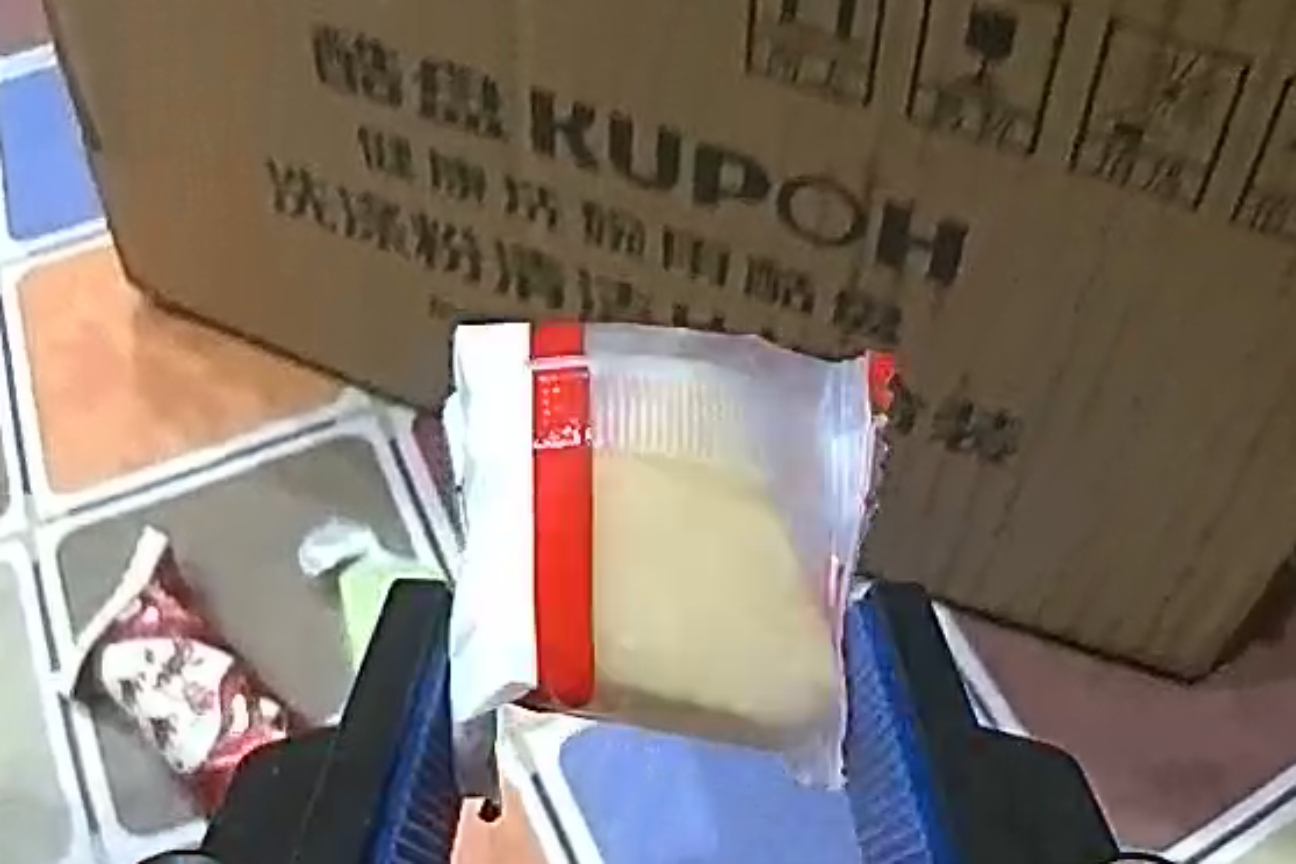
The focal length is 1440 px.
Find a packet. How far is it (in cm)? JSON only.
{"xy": [665, 498], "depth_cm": 11.6}
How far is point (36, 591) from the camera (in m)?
0.251
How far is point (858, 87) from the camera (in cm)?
17.7
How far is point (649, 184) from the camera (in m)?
0.205
